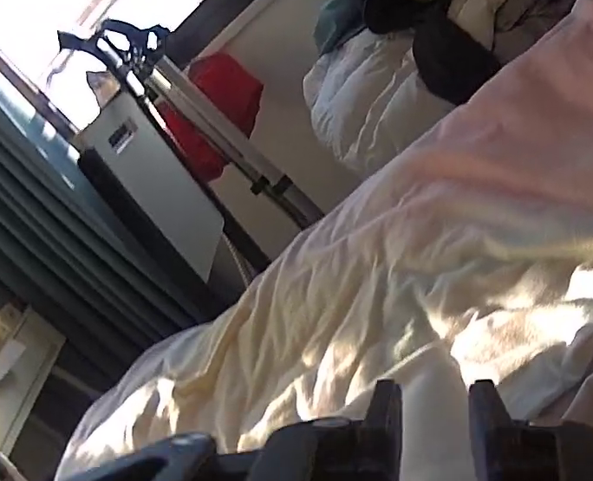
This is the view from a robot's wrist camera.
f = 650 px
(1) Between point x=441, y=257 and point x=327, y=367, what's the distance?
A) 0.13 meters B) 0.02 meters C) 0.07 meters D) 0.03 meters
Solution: A
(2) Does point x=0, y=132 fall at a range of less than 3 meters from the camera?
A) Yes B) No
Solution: A
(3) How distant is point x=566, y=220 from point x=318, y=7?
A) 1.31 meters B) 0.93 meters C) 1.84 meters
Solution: A
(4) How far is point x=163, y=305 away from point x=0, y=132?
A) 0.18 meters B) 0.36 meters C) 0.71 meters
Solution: C
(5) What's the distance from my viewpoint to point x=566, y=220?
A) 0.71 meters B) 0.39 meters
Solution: B
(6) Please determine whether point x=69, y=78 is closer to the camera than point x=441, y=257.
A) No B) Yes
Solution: A
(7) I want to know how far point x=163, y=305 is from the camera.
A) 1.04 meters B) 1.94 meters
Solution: B
